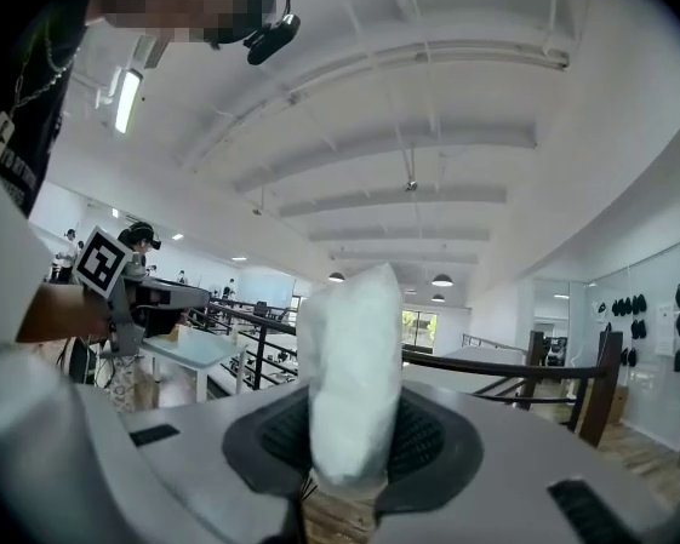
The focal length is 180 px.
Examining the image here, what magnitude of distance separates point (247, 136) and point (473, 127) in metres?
3.234

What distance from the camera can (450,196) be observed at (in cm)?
301.7

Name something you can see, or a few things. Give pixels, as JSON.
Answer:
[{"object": "crumpled white tissue", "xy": [352, 372]}]

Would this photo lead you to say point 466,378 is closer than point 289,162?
Yes

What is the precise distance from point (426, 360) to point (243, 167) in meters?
4.203

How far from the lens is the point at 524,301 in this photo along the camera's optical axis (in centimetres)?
233.9

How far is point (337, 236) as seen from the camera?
5.495 m

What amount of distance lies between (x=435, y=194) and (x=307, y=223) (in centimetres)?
363.4

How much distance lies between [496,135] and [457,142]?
1.729 ft

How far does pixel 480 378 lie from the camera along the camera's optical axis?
177.2 centimetres

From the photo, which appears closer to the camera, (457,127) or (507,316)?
(457,127)

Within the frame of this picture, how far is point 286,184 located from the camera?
150.51 inches

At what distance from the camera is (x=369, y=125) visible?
6.877ft

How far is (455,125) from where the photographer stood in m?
1.703

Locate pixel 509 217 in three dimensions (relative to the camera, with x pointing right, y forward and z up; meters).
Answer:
(3.048, 2.469, 1.043)

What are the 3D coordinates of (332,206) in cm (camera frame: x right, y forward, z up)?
(-18.6, 420.4, 154.1)

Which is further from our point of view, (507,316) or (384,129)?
(507,316)

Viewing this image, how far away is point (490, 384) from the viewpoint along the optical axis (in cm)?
167.4
